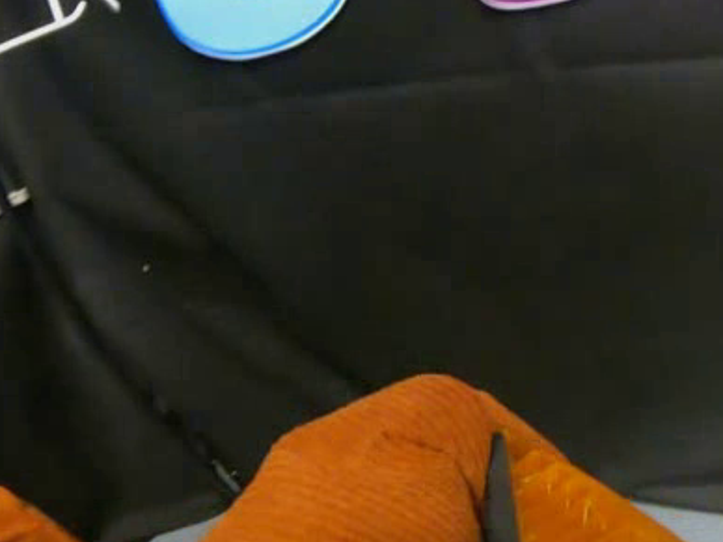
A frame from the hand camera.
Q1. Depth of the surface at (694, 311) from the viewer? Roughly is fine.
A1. 0.56 m.

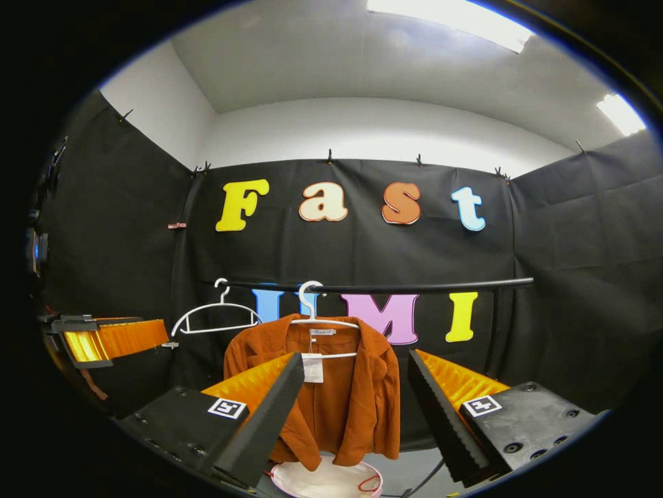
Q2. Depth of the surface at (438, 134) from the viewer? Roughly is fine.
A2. 1.61 m.

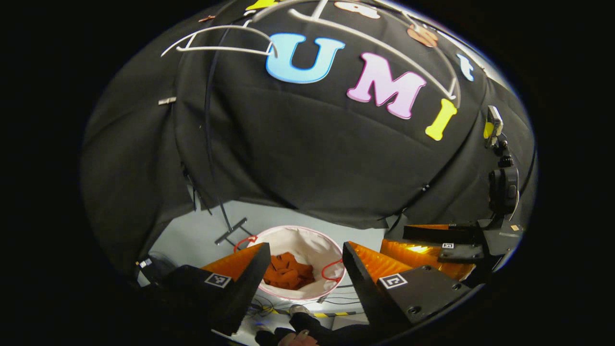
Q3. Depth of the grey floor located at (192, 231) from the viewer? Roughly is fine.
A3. 0.82 m.

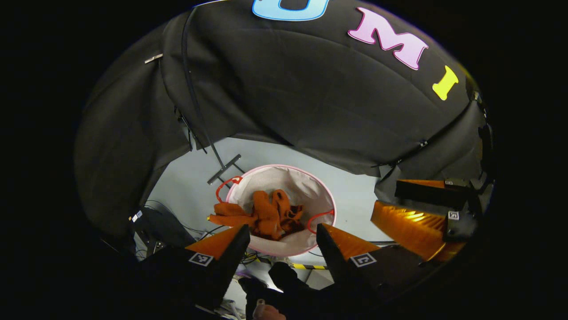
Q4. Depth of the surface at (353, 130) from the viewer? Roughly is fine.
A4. 0.71 m.

